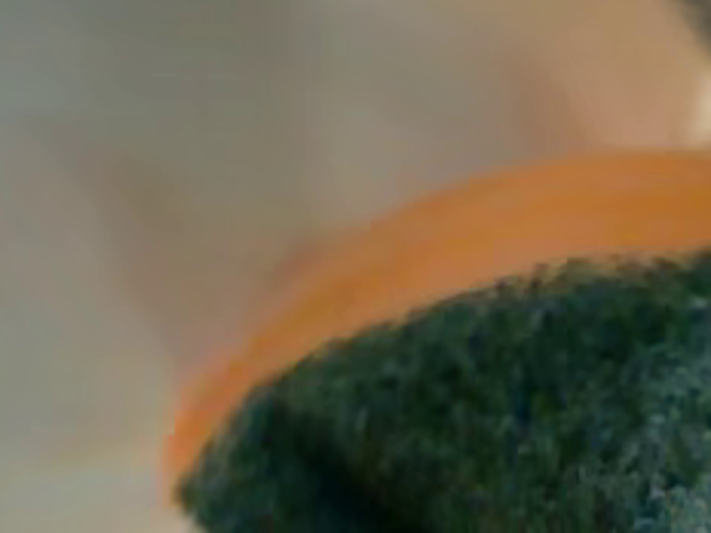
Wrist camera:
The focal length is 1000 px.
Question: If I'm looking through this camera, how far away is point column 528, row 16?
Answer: roughly 11.7 centimetres

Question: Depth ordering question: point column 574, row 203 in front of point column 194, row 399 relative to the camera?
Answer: yes

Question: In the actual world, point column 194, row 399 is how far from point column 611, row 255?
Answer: roughly 4.6 centimetres

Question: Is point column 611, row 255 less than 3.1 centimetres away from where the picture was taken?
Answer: no

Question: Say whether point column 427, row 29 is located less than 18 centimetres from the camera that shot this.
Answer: yes

